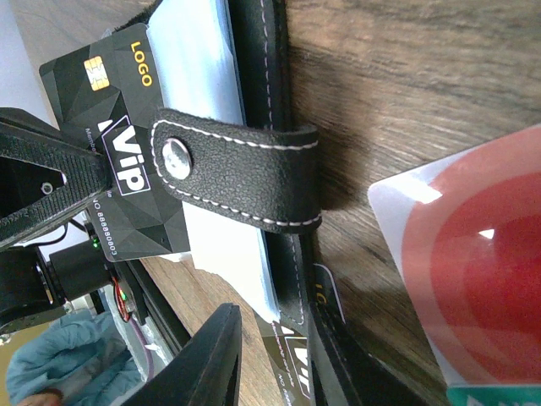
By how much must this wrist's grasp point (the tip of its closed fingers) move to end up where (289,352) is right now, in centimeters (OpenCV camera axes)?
(0.6, 2.1, 2.6)

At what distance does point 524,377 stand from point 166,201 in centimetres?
11.7

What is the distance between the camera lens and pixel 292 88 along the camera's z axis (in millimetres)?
76

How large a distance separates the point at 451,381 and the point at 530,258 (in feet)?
0.111

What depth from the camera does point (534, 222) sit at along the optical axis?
1.84 inches

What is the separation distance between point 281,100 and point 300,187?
22mm

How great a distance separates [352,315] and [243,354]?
0.098m

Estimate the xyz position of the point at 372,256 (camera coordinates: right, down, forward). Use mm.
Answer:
(23, 12, 74)

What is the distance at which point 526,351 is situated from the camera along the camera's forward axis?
53mm

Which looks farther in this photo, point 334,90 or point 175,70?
point 175,70

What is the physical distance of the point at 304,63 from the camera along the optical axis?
0.232 feet

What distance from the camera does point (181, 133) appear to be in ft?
0.245

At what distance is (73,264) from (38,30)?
0.250 m

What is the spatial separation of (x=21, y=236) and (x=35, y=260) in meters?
0.290

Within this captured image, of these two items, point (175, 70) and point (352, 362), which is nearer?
point (352, 362)

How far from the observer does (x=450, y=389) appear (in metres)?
0.067

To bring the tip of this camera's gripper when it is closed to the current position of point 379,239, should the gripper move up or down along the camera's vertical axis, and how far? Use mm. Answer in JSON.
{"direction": "up", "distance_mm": 27}

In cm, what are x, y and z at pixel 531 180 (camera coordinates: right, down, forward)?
(3.6, -0.3, 4.5)

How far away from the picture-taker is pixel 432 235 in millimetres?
60

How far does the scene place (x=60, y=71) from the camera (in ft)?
0.419

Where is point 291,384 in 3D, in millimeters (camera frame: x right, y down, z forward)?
(9, 73, 131)

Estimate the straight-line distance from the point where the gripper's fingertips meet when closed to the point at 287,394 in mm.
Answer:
62

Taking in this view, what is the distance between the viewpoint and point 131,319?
466 mm

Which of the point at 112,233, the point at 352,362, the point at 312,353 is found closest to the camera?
the point at 352,362

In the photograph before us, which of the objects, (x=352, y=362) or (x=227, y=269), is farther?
(x=227, y=269)

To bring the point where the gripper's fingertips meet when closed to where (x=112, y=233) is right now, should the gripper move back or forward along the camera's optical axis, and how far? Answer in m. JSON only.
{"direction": "forward", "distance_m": 0.050}

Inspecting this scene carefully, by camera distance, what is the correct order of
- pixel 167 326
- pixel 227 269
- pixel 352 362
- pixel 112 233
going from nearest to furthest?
pixel 352 362, pixel 227 269, pixel 112 233, pixel 167 326
